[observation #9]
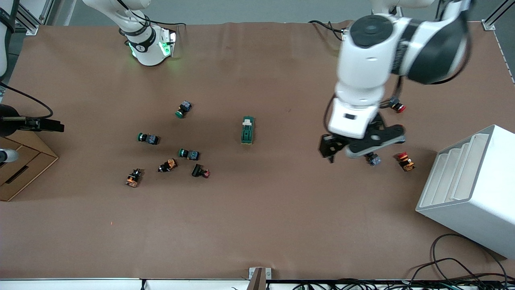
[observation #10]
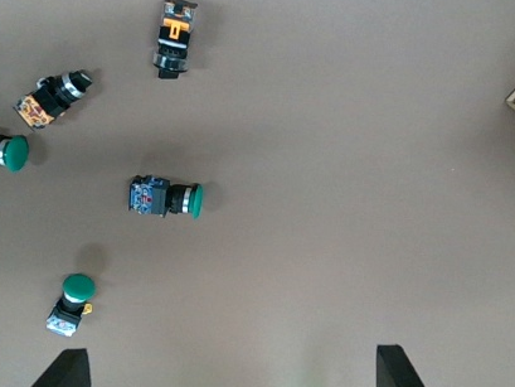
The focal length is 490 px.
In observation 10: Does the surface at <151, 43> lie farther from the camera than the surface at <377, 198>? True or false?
False
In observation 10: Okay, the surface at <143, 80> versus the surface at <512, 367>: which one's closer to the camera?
The surface at <143, 80>
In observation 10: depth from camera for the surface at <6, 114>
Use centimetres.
About 52.5 centimeters
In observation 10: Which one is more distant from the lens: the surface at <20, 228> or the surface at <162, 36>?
The surface at <20, 228>
